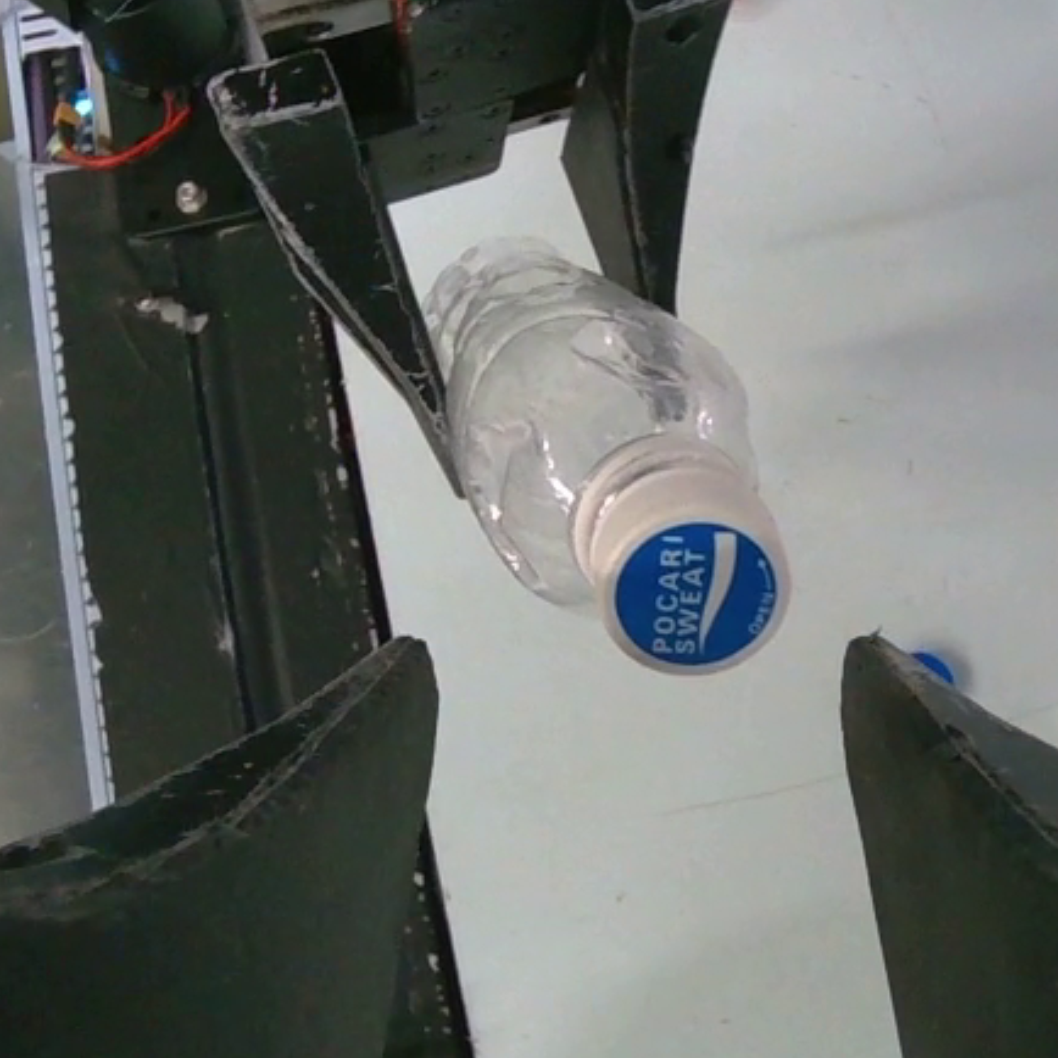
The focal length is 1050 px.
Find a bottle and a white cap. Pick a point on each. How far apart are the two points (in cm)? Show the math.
Bottle: pixel (591, 391), depth ~ 20.0 cm
White cap: pixel (678, 544), depth ~ 15.3 cm
Difference in the image plane ~ 3.2 cm
Depth difference = 20.0 - 15.3 = 4.7 cm
Distance = sqrt(difference in the image plane**2 + depth difference**2) = sqrt(3.2**2 + 4.7**2) = 5.7 cm
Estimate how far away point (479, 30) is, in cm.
19.9
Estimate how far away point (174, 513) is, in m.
0.464
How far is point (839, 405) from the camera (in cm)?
48.7
